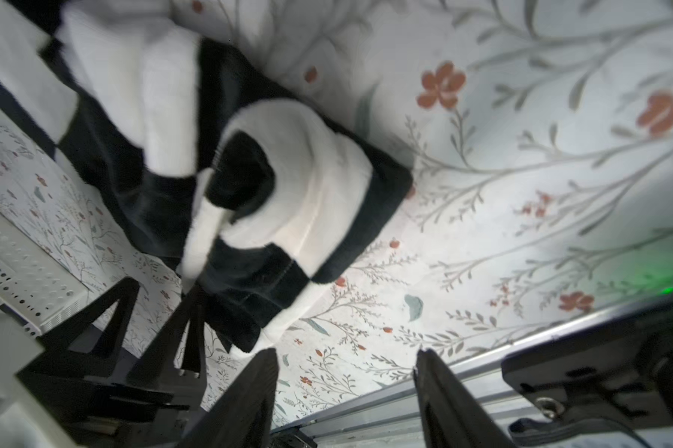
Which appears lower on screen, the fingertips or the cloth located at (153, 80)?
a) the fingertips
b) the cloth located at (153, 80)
a
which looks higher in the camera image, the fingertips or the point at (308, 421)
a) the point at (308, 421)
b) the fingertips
b
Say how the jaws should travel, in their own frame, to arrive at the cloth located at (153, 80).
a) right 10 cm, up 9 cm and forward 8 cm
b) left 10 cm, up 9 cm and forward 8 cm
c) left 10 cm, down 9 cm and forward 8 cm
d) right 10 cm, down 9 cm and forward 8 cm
b
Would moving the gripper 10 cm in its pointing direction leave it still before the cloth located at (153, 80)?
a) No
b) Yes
a
